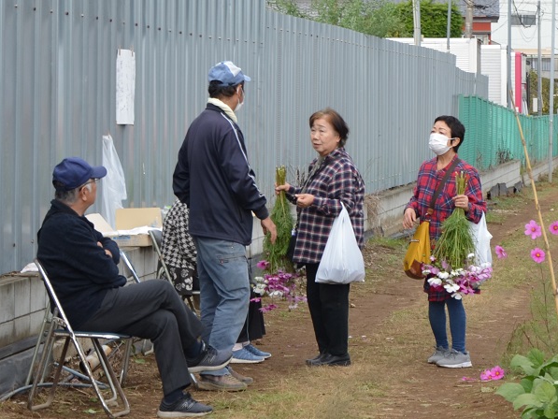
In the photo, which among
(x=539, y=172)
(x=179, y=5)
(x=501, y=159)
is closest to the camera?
(x=179, y=5)

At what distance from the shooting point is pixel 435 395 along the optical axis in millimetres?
7589

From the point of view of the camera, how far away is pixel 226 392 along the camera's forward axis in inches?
293

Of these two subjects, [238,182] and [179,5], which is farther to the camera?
[179,5]

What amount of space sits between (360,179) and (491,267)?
1.17 meters

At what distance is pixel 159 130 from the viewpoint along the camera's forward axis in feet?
32.6

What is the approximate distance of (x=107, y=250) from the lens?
6.84 metres

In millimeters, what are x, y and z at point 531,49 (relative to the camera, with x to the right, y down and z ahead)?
(15851, -10068, 72244)

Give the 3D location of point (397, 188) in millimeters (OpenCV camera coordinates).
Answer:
(1864, -330, 18062)

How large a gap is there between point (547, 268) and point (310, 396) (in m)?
7.11

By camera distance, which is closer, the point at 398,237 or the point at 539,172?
the point at 398,237

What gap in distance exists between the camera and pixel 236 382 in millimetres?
7488

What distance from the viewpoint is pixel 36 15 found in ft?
25.5

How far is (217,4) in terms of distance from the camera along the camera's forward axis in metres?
11.1

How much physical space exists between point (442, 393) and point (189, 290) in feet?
6.40

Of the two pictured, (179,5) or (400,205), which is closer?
(179,5)

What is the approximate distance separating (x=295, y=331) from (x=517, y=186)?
19666 millimetres

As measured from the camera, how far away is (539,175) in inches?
1388

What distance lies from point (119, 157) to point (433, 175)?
2.51m

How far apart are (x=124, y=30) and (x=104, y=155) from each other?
3.53 feet

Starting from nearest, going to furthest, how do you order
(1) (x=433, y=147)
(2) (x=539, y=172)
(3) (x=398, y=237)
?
1. (1) (x=433, y=147)
2. (3) (x=398, y=237)
3. (2) (x=539, y=172)

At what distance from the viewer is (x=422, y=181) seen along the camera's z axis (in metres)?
8.55

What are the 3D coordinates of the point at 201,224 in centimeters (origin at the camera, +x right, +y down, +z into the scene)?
(-49, 10, 725)
